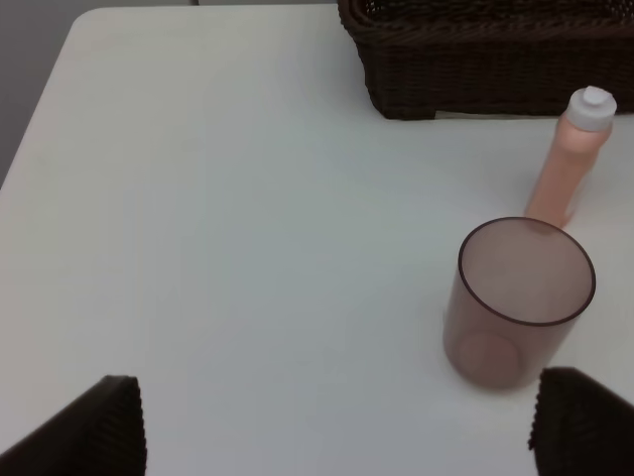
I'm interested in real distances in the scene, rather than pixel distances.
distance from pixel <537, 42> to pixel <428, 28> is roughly 82 mm
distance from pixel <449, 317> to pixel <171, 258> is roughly 209 mm
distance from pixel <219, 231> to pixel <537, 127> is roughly 290 mm
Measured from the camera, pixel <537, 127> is 537 mm away.
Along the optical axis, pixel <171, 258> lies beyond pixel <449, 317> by 85 mm.
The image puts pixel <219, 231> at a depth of 473 mm.
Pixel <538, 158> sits 513 mm from the camera.
